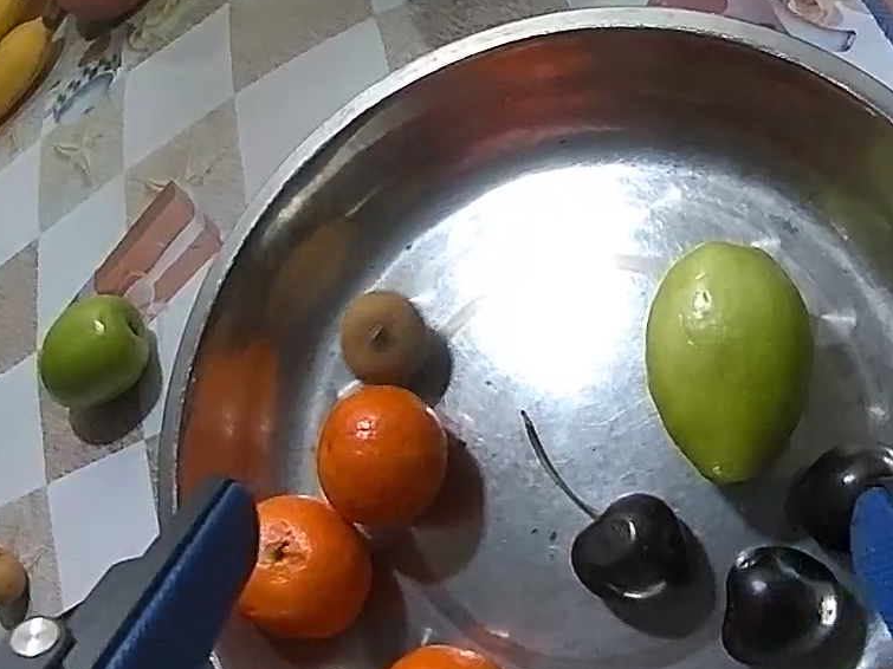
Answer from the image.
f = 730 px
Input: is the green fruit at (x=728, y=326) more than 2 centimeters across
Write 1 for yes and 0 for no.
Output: 1
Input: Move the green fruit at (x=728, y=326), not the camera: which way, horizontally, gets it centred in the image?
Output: left
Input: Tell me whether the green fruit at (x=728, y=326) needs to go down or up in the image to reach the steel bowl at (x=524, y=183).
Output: up
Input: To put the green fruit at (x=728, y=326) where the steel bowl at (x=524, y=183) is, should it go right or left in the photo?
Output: left
